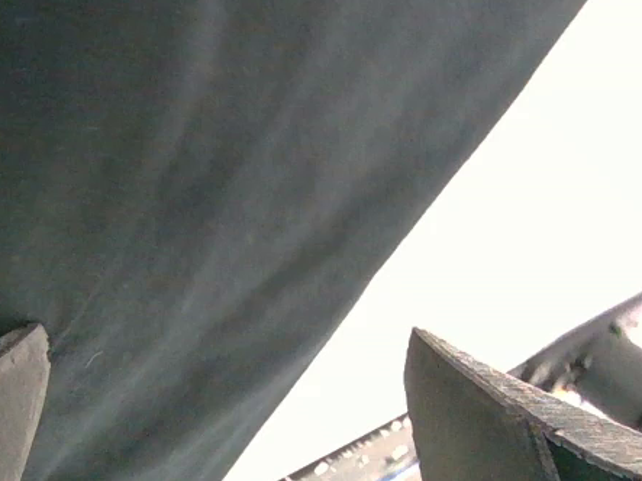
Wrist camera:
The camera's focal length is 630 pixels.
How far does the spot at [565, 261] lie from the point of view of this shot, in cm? Approximately 39.1 cm
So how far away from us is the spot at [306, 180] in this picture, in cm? Approximately 17.7 cm
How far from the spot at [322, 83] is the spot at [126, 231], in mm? Approximately 62 mm
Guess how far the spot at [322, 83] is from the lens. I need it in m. Approximately 0.161 m
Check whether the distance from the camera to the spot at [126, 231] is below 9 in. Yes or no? Yes
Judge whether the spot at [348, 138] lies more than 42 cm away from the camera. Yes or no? No
